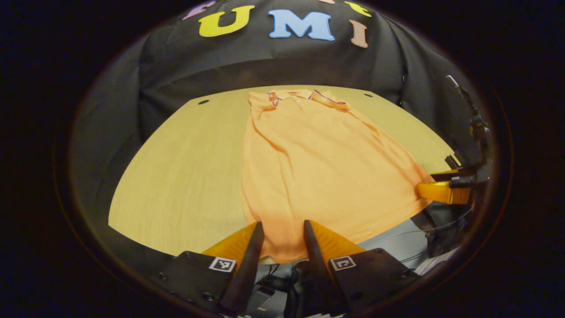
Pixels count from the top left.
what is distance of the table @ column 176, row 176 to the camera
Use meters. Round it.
0.19 m.
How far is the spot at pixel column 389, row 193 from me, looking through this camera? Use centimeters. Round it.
The camera is 17 cm from the spot at pixel column 389, row 193.
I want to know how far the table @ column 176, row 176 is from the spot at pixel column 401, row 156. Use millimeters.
Straight line: 435 mm.
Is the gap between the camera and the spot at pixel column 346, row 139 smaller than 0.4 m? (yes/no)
Yes
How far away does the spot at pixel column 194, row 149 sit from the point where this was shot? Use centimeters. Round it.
Close to 25 cm.
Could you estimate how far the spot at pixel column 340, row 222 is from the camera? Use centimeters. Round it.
Roughly 15 cm from the viewpoint.
